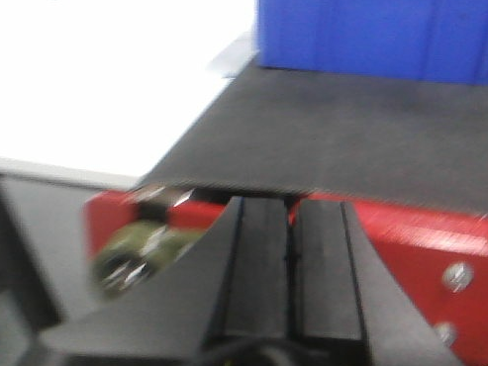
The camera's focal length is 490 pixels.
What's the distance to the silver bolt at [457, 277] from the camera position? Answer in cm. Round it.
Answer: 33 cm.
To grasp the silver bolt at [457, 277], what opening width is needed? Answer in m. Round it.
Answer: Around 0.02 m, I'd say.
